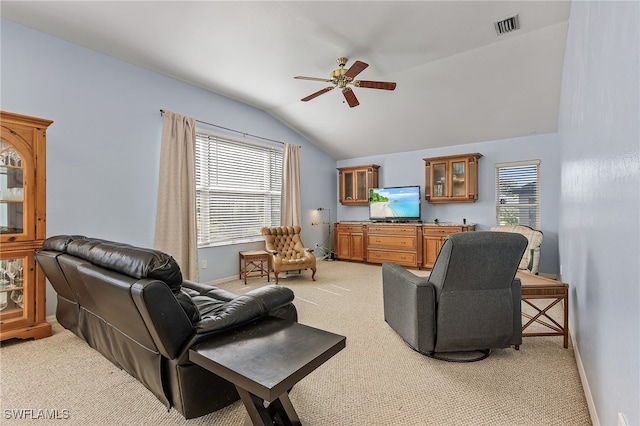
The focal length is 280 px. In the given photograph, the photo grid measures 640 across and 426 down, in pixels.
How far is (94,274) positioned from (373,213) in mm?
5169

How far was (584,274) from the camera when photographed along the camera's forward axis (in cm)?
186

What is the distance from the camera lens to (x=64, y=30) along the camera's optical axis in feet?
9.48

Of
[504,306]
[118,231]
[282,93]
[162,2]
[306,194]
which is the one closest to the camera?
[504,306]

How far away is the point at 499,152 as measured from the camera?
5.07 meters

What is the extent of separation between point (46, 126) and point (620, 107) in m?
3.89

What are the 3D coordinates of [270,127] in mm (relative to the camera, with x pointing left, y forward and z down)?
(936, 5371, -1617)

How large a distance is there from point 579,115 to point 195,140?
14.1ft

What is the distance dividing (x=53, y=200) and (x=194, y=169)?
1.58 meters

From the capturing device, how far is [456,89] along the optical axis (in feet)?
13.5

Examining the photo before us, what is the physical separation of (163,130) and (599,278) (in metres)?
4.46

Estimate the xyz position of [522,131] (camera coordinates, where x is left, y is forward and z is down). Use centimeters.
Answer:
(-337, 473, -136)

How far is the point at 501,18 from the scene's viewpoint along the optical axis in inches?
111

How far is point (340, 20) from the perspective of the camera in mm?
2812

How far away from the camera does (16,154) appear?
2426mm

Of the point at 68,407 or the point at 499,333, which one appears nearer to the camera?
the point at 68,407

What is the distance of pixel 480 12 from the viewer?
273 centimetres

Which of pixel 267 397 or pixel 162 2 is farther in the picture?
pixel 162 2

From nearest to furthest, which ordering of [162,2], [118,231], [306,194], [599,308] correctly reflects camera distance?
[599,308]
[162,2]
[118,231]
[306,194]

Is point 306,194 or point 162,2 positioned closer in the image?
point 162,2

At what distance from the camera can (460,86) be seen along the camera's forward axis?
4.04 metres

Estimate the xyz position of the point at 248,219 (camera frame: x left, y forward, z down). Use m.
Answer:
(1.28, 5.09, 0.12)

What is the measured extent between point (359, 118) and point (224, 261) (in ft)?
11.2
